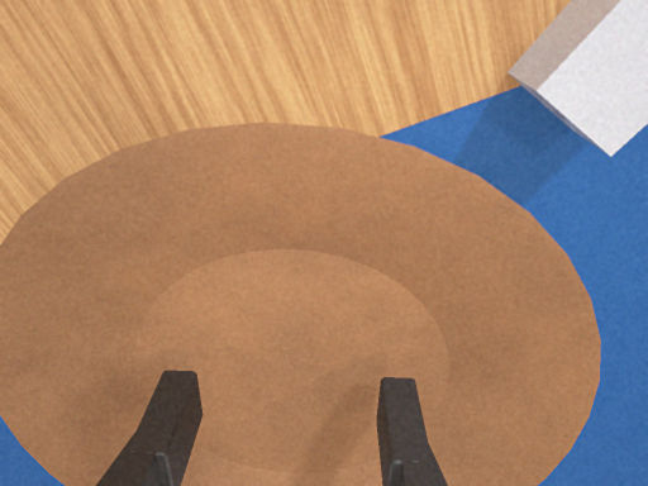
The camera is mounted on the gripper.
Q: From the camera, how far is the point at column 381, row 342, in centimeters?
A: The point at column 381, row 342 sits about 14.6 centimeters away.
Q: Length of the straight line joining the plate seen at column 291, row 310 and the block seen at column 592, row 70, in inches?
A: Approximately 3.8 inches.
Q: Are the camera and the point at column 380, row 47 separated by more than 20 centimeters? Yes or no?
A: no
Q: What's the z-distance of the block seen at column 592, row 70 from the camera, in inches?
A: Roughly 3.5 inches.
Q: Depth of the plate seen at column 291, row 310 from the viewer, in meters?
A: Close to 0.140 meters.
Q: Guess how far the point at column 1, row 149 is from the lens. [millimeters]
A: About 120 millimeters.
